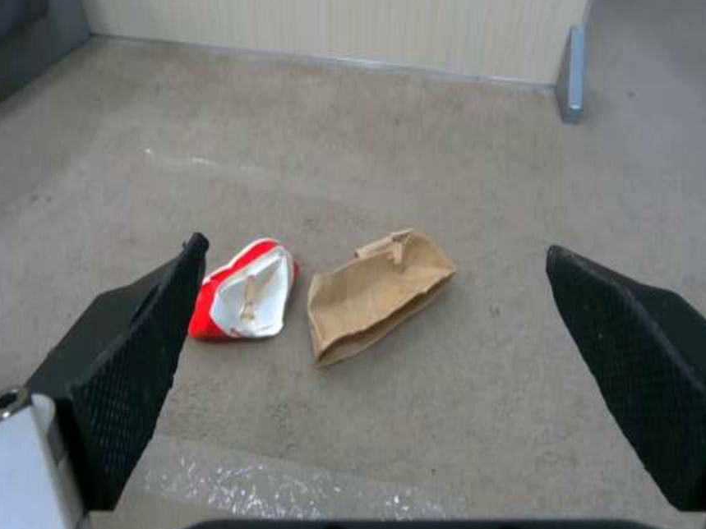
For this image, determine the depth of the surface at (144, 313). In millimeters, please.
90 mm
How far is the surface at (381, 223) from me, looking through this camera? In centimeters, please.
65.2 cm
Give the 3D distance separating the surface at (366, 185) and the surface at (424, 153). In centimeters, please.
14.8 cm
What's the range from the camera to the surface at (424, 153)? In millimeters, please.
788 mm
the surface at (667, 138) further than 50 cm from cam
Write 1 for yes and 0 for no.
1
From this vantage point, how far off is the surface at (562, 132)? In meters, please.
0.856 m
